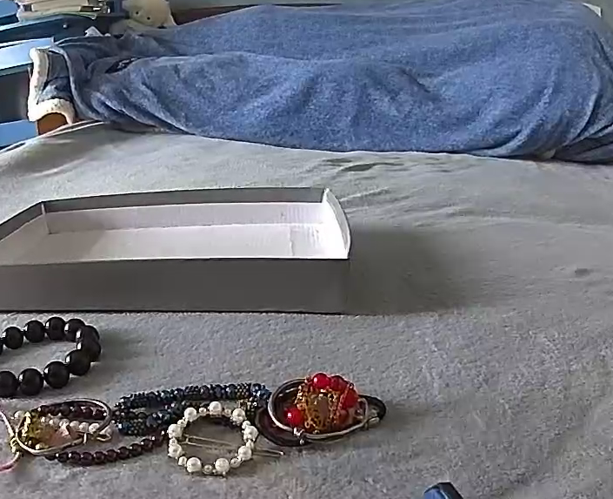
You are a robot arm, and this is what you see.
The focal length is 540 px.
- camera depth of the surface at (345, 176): 729mm
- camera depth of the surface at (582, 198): 719mm
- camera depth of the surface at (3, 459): 201mm
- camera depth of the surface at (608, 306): 377mm
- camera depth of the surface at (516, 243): 507mm
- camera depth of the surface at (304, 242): 469mm
